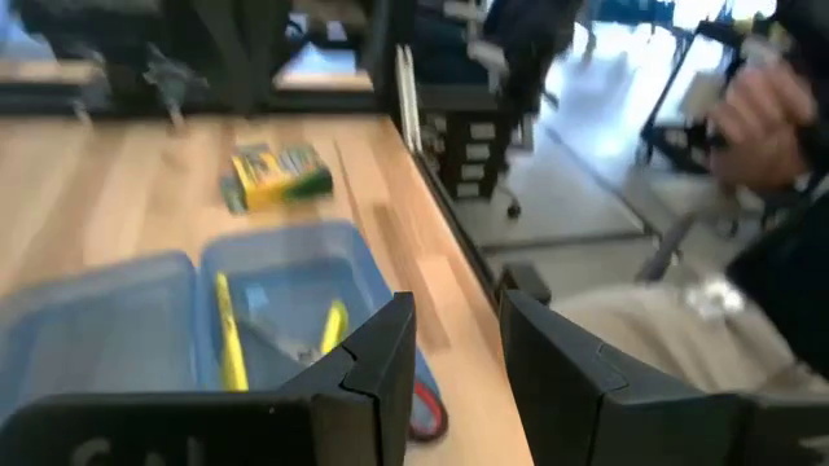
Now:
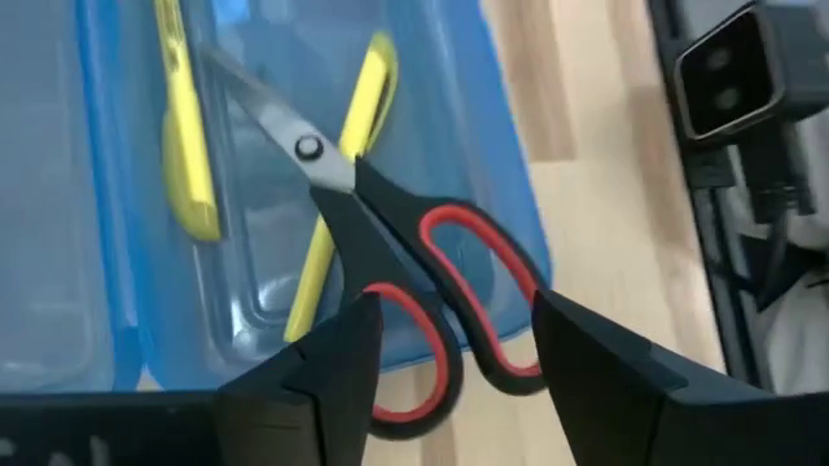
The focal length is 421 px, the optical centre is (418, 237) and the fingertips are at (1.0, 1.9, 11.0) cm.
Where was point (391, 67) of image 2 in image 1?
[344, 315]
